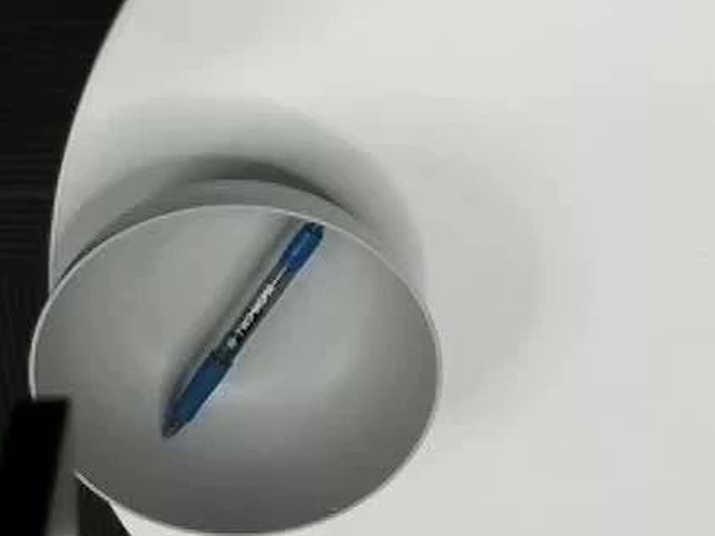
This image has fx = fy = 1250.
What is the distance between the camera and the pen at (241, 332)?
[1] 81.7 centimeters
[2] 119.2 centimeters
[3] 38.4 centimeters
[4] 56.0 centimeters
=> 4
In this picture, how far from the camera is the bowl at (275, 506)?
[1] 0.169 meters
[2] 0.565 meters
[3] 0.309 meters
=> 2
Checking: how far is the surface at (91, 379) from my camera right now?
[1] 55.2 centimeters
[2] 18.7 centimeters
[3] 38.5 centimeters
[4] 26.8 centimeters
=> 1
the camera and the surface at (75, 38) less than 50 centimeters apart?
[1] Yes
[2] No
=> 2
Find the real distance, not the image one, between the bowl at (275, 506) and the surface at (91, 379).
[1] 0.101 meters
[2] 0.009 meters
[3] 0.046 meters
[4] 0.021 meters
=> 1
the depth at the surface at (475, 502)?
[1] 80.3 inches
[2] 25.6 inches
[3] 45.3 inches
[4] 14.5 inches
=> 2
